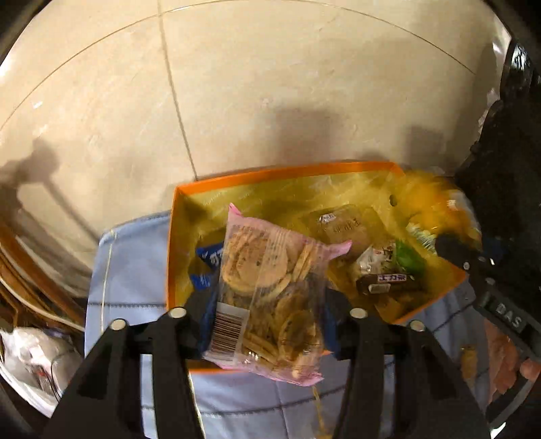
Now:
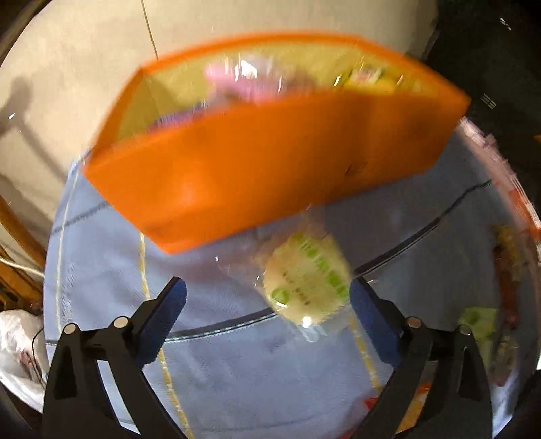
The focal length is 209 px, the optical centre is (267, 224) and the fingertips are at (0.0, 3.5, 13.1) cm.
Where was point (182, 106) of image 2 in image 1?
[215, 222]
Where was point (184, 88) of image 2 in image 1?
[218, 209]
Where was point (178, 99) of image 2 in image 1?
[213, 217]
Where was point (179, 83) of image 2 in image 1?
[214, 204]
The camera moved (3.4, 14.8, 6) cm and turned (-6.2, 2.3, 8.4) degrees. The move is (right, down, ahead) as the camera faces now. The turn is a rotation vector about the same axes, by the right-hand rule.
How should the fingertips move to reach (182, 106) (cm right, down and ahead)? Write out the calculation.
Same point in image 1: (215, 222)
Lens distortion: too large to triangulate
Depth by eye ≈ 24.6 cm
Right of the camera ≈ -12.2 cm
Down from the camera ≈ -16.8 cm
From the fingertips = (right, down, depth) - fingertips = (-12.2, -16.8, 24.6) - (0.0, 3.5, 13.1) = (-12.2, -20.3, 11.5) cm
Is that point where the fingertips would close? no
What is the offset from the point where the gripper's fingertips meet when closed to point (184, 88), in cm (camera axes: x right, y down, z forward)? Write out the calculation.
Same point in image 1: (218, 209)
Lens distortion: too large to triangulate
Depth by eye ≈ 22.5 cm
Right of the camera ≈ -11.5 cm
Down from the camera ≈ -18.7 cm
From the fingertips = (right, down, depth) - fingertips = (-11.5, -18.7, 22.5) - (0.0, 3.5, 13.1) = (-11.5, -22.2, 9.4) cm
Is that point where the fingertips would close? no
